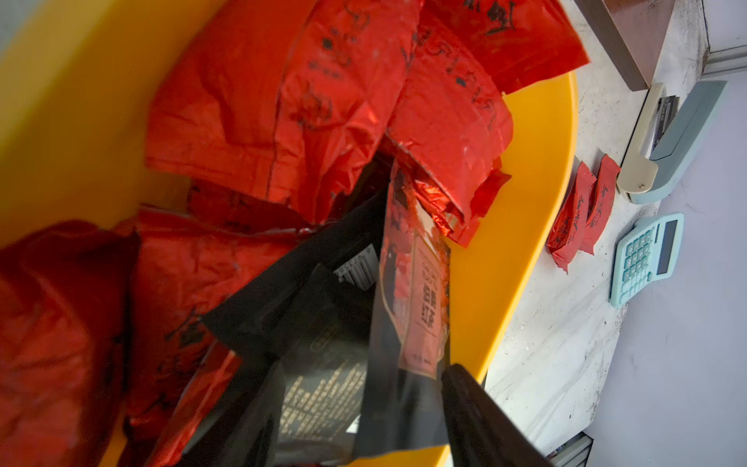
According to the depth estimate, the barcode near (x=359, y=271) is 3.5 in from the camera.
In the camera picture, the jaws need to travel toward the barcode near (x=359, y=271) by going up.
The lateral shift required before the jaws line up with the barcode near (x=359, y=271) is 0.1 in to the left.
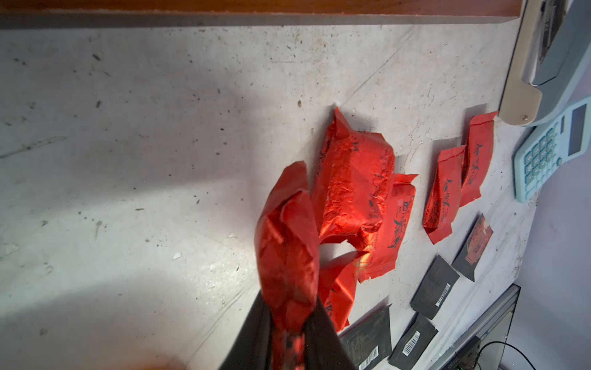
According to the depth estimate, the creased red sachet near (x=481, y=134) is 9.8 in from the camera.
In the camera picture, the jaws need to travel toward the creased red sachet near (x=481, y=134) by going up.
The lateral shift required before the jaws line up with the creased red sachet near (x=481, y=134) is 9.0 in to the right.
